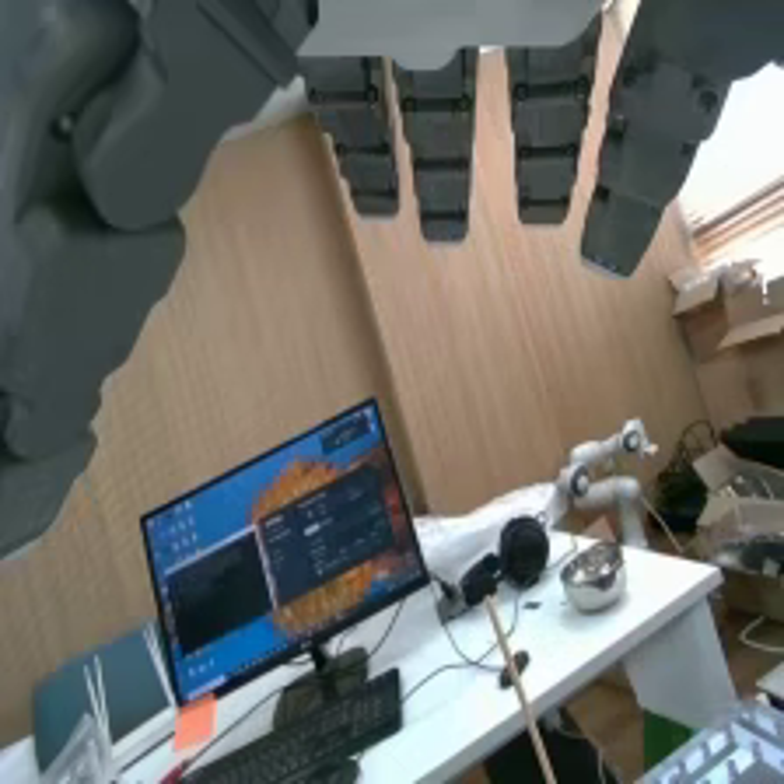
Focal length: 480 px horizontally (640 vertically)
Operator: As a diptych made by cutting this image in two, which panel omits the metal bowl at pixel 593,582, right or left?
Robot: left
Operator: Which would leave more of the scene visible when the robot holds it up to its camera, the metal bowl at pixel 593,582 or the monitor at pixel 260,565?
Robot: the metal bowl
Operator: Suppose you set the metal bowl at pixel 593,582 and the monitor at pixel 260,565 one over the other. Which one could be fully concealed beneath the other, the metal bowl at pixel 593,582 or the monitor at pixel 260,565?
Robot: the metal bowl
